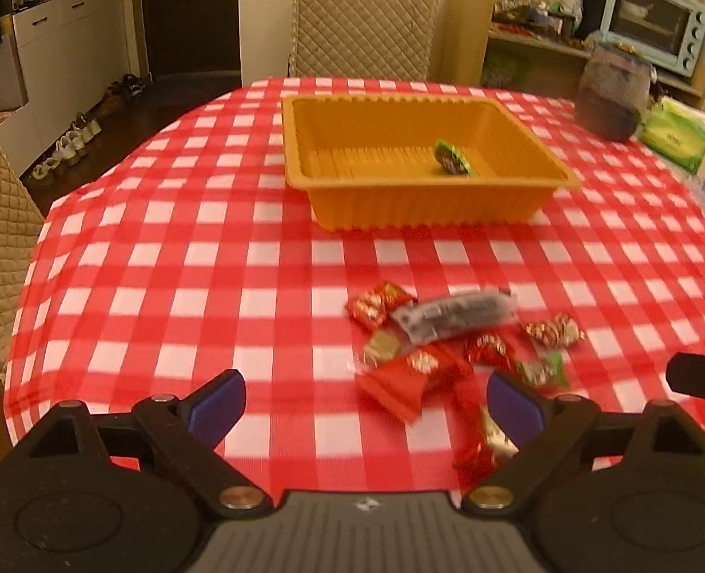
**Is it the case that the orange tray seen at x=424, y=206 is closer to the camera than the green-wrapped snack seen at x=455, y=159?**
Yes.

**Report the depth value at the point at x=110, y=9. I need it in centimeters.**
Its depth is about 208.5 centimeters.

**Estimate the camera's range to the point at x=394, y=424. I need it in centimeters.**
25.7 centimeters, roughly.

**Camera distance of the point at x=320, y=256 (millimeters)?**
The point at x=320, y=256 sits about 364 millimeters away.

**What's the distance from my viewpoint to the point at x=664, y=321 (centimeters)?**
Somewhere near 32.6 centimeters.

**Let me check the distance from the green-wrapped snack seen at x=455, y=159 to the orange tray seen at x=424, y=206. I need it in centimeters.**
10.3 centimeters

